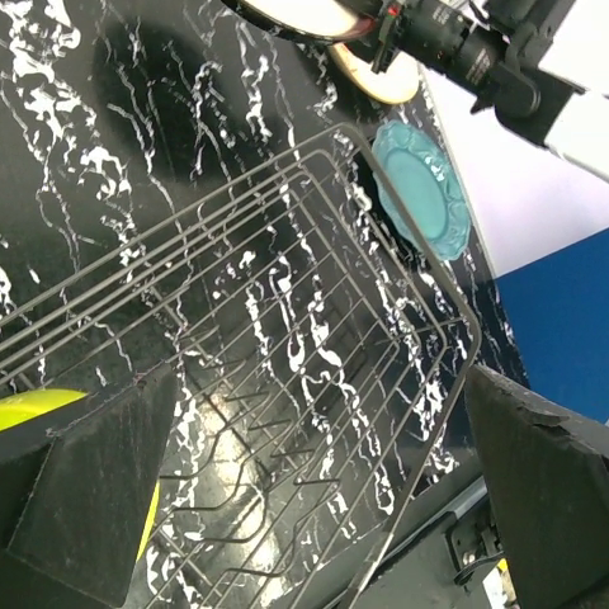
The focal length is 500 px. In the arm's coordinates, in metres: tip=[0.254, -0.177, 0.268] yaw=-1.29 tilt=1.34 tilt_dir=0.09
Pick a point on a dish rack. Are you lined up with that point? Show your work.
Dish rack: pixel (320, 355)
Spot straight below the gripper: (73, 450)
Error right in the image ≈ 0.212 m
Error up in the image ≈ 0.114 m
Image right, in the arm's axes = (cos(yaw), sin(yaw)) = (cos(-1.29), sin(-1.29)) = (0.277, -0.961)
Image up, in the arm's axes = (-sin(yaw), cos(yaw)) = (0.961, 0.277)
Move = error right * image right + error up * image up = 0.212 * (0.277, -0.961) + 0.114 * (0.961, 0.277) = (0.168, -0.172) m
Target = tip + move = (0.254, -0.177) + (0.168, -0.172) = (0.422, -0.349) m
Length of the move = sqrt(0.168^2 + (-0.172)^2) = 0.240 m
Lined up (within 0.02 m)? 0.240 >= 0.02, so no
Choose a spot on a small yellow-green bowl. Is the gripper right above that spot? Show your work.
Small yellow-green bowl: pixel (13, 411)
Spot straight below the gripper: (73, 450)
Error right in the image ≈ -0.055 m
Error up in the image ≈ 0.003 m
Image right, in the arm's axes = (cos(yaw), sin(yaw)) = (cos(-1.29), sin(-1.29)) = (0.277, -0.961)
Image up, in the arm's axes = (-sin(yaw), cos(yaw)) = (0.961, 0.277)
Move = error right * image right + error up * image up = -0.055 * (0.277, -0.961) + 0.003 * (0.961, 0.277) = (-0.012, 0.054) m
Target = tip + move = (0.254, -0.177) + (-0.012, 0.054) = (0.242, -0.123) m
Length of the move = sqrt((-0.012)^2 + 0.054^2) = 0.055 m
Lined up (within 0.02 m)? 0.055 >= 0.02, so no
